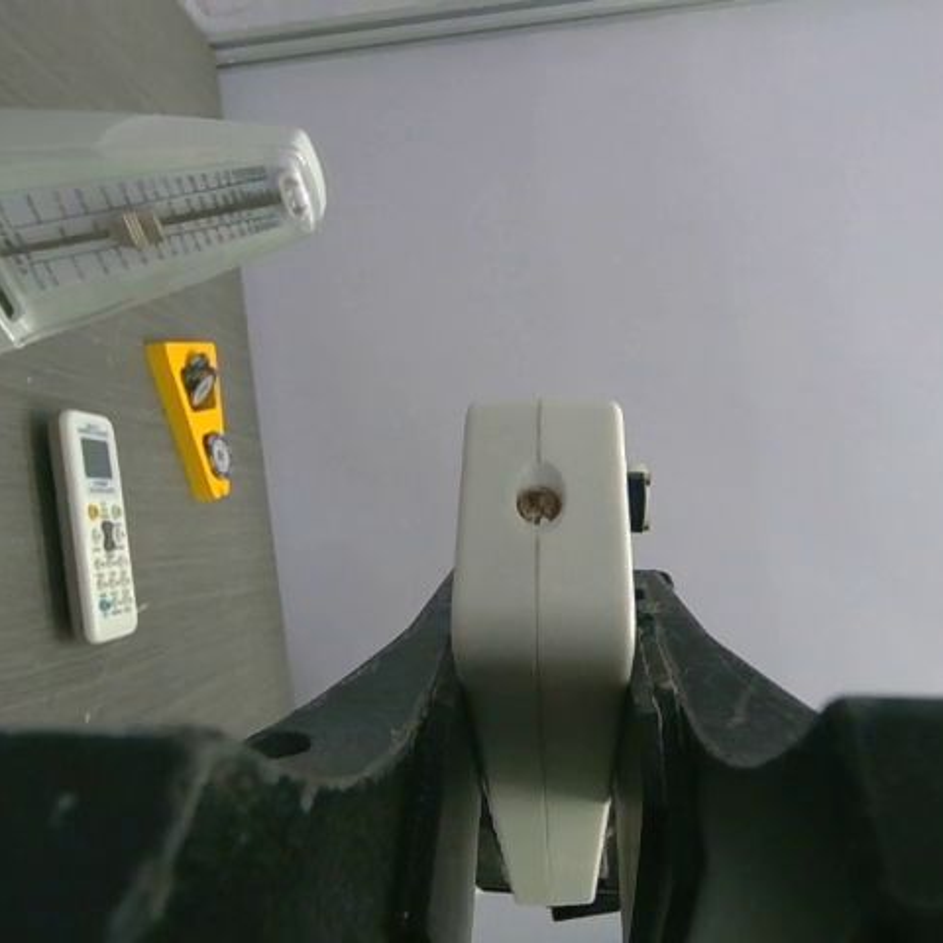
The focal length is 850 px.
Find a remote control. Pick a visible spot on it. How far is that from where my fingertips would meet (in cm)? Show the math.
Where the fingertips would meet: at (559, 578), depth ≈ 14.9 cm
Remote control: at (83, 433), depth ≈ 47.9 cm
Forward = object depth - fingertip depth = 47.9 - 14.9 = 33.0 cm
Right of the fingertips ≈ -27.7 cm
Down from the fingertips ≈ -4.1 cm
Total distance = √(forward² + right² + down²) = √(33.0² + (-27.7)² + (-4.1)²) = 43.3 cm
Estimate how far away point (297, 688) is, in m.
0.858
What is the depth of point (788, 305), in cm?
90.5
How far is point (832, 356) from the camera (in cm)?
90.1
